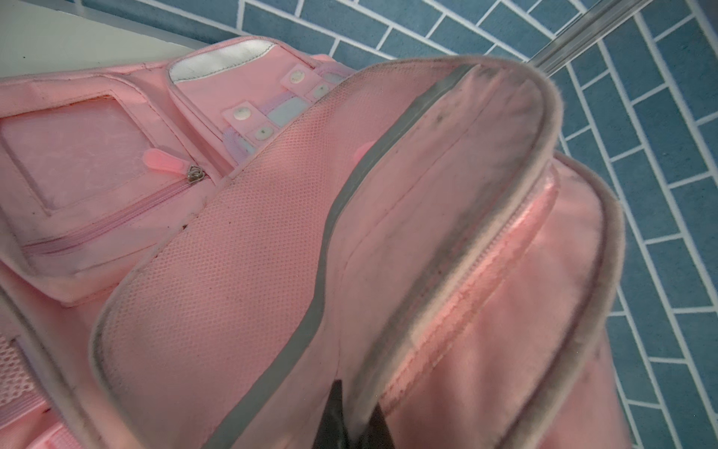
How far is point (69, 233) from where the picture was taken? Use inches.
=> Point (69, 233) sits about 6.3 inches away.
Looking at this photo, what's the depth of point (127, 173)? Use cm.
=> It's 19.3 centimetres away.
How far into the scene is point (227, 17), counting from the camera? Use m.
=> Maybe 0.300 metres.
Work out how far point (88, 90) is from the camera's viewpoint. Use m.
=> 0.204 metres from the camera.
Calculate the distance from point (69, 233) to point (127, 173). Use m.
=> Around 0.056 metres, point to point.
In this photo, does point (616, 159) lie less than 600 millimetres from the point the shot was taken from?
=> Yes.
